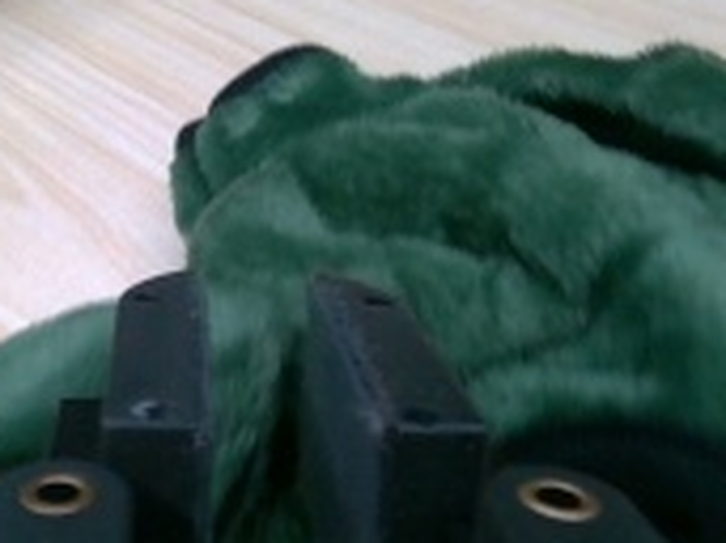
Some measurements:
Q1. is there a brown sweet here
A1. no

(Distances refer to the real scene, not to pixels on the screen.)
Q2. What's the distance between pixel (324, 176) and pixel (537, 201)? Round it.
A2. 4 cm

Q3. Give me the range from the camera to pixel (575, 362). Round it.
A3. 17 cm

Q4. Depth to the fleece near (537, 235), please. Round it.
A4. 18 cm

